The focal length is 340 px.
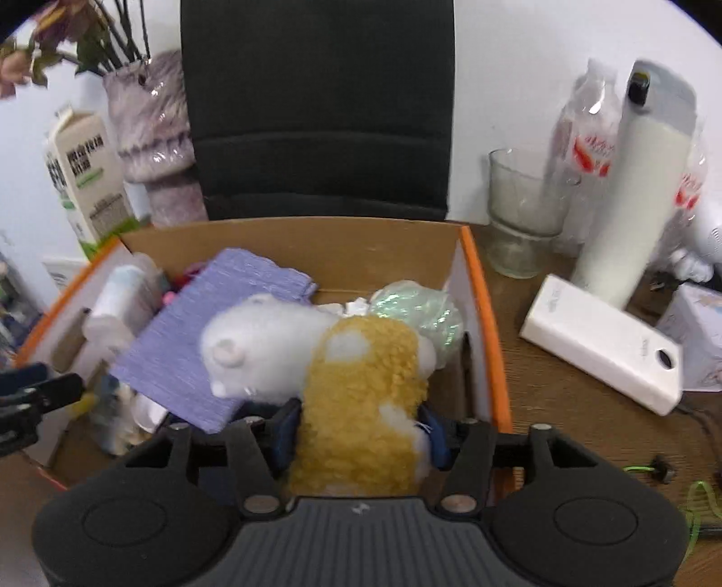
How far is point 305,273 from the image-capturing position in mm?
273

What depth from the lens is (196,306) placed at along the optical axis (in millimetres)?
219

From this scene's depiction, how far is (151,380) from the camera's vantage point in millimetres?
177

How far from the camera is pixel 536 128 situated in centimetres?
28.0

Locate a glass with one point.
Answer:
[524, 212]

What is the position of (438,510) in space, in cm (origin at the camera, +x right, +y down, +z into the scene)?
(1.4, 3.5, 5.5)

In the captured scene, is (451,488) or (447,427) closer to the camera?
(451,488)

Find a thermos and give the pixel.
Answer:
(641,190)

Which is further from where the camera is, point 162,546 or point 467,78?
point 467,78

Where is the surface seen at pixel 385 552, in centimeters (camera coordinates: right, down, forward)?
(0.3, 3.6, 4.4)

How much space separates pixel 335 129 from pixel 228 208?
15.1cm

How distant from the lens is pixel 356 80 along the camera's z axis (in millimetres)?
207

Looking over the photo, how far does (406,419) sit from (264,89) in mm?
279

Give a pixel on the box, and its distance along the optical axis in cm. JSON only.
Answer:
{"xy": [485, 316], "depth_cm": 16.7}

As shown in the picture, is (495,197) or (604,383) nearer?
(604,383)

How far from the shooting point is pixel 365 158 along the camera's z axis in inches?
9.95

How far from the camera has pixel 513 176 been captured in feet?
0.755

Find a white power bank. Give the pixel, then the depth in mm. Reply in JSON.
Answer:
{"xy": [600, 348], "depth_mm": 203}

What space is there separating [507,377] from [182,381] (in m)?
0.215

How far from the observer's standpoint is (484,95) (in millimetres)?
273

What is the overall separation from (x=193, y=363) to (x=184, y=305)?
2.27 inches
